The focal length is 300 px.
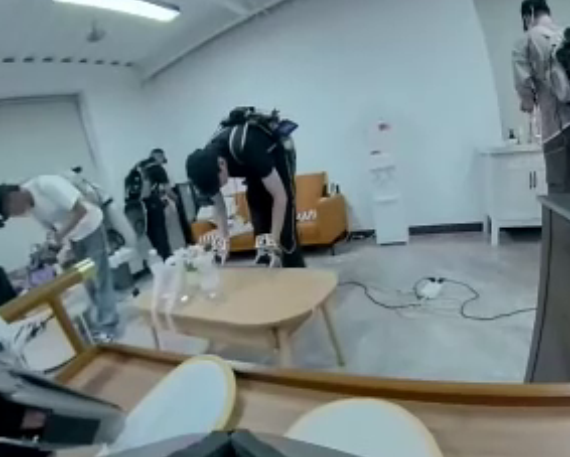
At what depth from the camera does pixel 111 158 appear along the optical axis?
3387mm

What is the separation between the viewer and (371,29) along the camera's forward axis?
2.73 m

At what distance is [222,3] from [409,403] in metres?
3.39

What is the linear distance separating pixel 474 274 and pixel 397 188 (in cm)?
107.0

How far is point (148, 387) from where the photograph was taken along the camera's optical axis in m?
0.30

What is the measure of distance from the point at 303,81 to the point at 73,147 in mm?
2697

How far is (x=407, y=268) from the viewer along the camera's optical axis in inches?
86.93

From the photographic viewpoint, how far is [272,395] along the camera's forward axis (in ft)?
0.84

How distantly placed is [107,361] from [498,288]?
2.01 metres

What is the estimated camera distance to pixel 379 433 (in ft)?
0.59

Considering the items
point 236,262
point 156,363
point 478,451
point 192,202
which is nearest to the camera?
point 478,451

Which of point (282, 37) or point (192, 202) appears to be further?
point (192, 202)

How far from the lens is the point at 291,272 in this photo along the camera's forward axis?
127.8 centimetres

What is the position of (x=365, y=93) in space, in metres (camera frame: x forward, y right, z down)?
(2.912, 0.783, -1.296)

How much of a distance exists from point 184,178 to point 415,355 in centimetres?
364.8

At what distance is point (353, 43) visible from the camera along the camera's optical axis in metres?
2.83

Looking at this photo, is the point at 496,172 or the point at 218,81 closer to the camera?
the point at 496,172

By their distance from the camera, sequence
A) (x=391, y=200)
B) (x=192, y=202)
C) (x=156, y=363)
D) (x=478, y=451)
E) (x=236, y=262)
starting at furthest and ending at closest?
1. (x=192, y=202)
2. (x=236, y=262)
3. (x=391, y=200)
4. (x=156, y=363)
5. (x=478, y=451)

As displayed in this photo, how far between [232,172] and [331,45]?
6.867 feet

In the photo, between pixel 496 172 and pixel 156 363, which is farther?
pixel 496 172

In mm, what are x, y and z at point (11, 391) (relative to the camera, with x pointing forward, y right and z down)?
(106, -144, 82)

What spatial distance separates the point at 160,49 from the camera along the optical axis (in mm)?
3547

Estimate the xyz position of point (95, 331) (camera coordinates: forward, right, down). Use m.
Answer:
(1.976, -1.457, 0.764)
